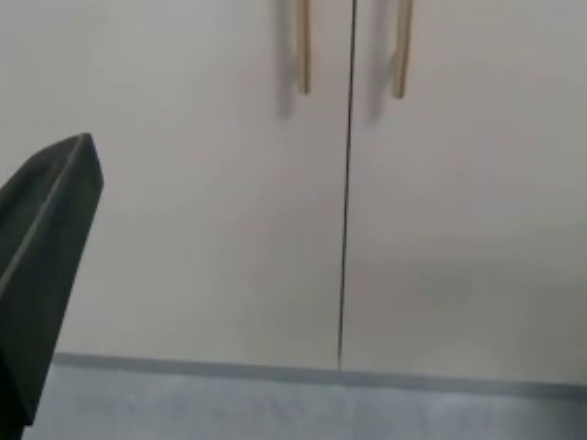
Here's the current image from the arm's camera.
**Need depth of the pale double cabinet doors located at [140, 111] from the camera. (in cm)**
Seen from the camera, the pale double cabinet doors located at [140, 111] lies at a depth of 63.0 centimetres.

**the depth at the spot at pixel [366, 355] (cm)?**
The spot at pixel [366, 355] has a depth from the camera of 87.5 centimetres.

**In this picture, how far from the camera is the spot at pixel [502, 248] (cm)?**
From where the picture was taken, the spot at pixel [502, 248] is about 71.7 centimetres away.

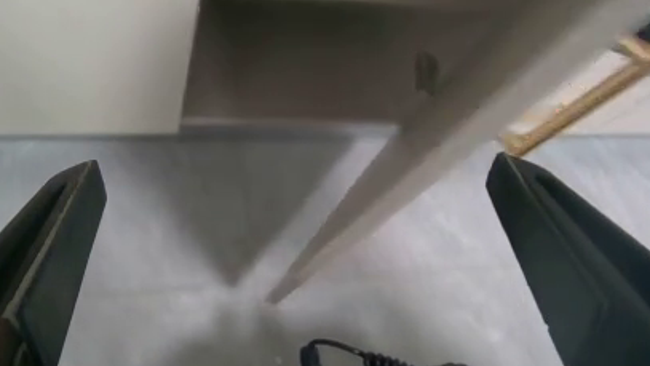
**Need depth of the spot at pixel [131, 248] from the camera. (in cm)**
Seen from the camera, the spot at pixel [131, 248] lies at a depth of 79.9 centimetres.

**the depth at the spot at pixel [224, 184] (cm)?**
The spot at pixel [224, 184] has a depth from the camera of 89.9 centimetres.

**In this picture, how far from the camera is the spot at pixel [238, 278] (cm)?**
From where the picture was taken, the spot at pixel [238, 278] is about 83.7 centimetres away.

